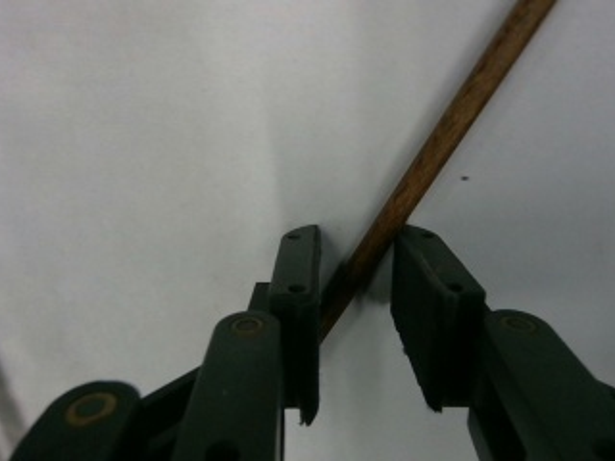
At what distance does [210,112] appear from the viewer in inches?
3.85

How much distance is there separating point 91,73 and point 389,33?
6.8cm

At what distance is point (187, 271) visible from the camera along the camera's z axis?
0.112 metres

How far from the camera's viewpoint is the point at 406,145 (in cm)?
9.7

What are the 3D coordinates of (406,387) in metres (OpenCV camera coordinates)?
(0.029, 0.045, 0.120)

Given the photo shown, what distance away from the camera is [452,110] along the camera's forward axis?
0.094m

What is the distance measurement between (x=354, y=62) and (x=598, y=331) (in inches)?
3.81

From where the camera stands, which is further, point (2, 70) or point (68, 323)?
point (68, 323)

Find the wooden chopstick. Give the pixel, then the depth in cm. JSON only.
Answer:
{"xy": [439, 143], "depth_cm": 9.6}

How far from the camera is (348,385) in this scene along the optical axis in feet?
0.396

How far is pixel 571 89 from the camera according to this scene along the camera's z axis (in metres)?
0.091

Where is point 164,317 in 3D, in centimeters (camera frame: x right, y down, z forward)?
(-4.0, 2.4, 11.7)

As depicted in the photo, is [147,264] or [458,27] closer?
[458,27]

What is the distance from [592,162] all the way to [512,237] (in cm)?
2.5

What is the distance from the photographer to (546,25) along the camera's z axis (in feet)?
0.287

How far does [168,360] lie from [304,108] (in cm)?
8.0

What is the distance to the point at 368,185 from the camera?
101 mm
